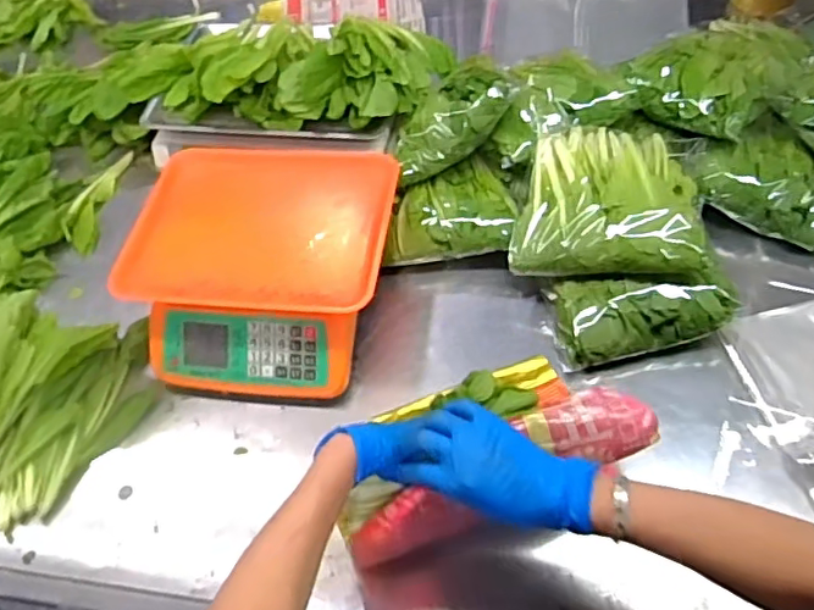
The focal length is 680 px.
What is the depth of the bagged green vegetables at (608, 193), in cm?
77.0
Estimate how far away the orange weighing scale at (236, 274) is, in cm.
80.9
